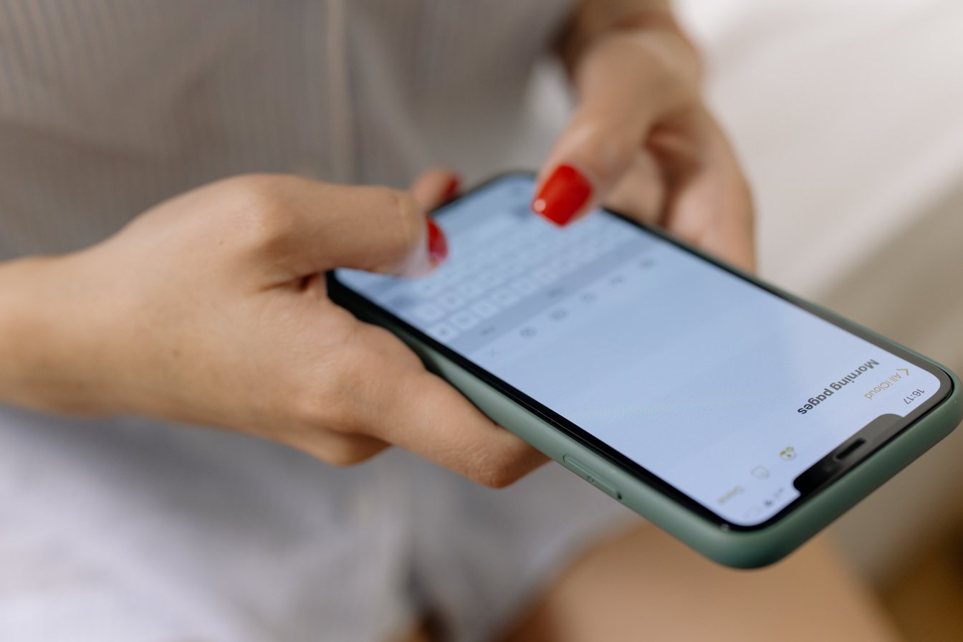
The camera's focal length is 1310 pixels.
I'd like to know the distance between the phone screen near <654, 348> and the green phone case near <681, 514>. In centimeters, please. Just the number.
Answer:
5.2
Need to know how long the phone screen near <654, 348> is before moving on. In centimeters, please. Just the number.
Answer:
13.3
In terms of depth, which comes first from the camera: the phone screen near <654, 348> or the green phone case near <681, 514>?
Answer:
green phone case
